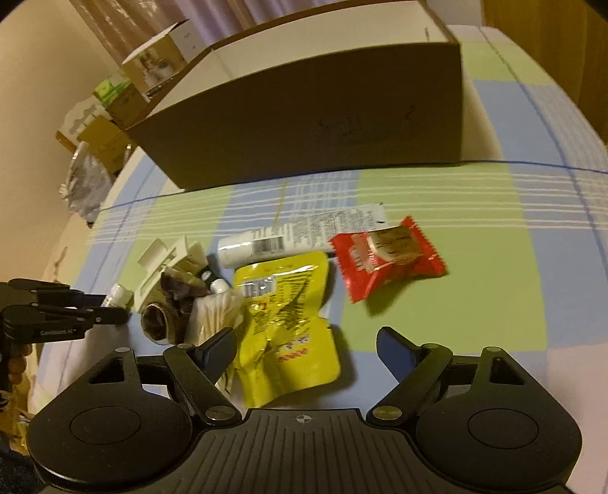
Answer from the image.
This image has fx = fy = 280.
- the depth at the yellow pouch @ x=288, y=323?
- Approximately 18.6 centimeters.
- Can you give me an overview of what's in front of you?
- I'm looking at a table with a checked cloth, where a few packets, a tube and some small odds and ends lie between my gripper and a large open box. More boxes and clutter sit at the back left, and part of another black gripper reaches in from the left.
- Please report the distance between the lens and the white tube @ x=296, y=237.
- Approximately 22.3 centimeters.
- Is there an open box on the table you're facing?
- Yes, a large open box sits towards the back of the table.
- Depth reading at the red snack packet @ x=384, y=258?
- Approximately 17.2 centimeters.
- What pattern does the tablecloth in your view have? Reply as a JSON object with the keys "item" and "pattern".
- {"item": "tablecloth", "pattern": "checked"}
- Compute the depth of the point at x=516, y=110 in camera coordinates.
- Approximately 22.7 centimeters.
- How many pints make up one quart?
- Two pints.
